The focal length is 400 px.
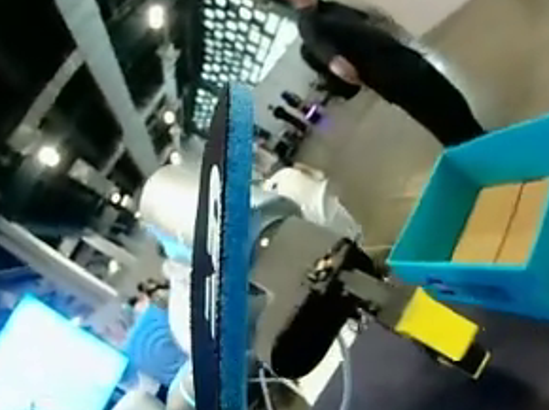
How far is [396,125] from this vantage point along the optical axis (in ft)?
14.148

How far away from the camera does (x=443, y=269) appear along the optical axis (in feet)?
1.969

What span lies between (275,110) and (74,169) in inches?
155.21

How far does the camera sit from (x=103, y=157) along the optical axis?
7.383 meters

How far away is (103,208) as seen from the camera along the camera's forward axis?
731.2cm

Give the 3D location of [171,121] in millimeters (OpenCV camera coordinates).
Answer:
(-2018, -1722, 7730)

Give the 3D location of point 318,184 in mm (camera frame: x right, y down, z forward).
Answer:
(269, -130, 2416)

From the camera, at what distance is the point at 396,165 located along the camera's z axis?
366.7 centimetres

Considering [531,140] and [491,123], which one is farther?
[491,123]

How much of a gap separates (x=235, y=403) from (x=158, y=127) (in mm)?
8110

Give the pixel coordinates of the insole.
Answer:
(226,259)

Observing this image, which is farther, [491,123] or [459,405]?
[491,123]

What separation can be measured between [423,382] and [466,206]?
1.335 ft

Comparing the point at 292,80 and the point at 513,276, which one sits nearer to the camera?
the point at 513,276

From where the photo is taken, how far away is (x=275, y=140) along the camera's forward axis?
763.4 centimetres

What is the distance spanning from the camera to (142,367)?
302.6cm

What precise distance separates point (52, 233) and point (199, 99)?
3.888 metres

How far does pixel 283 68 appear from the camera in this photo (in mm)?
7586
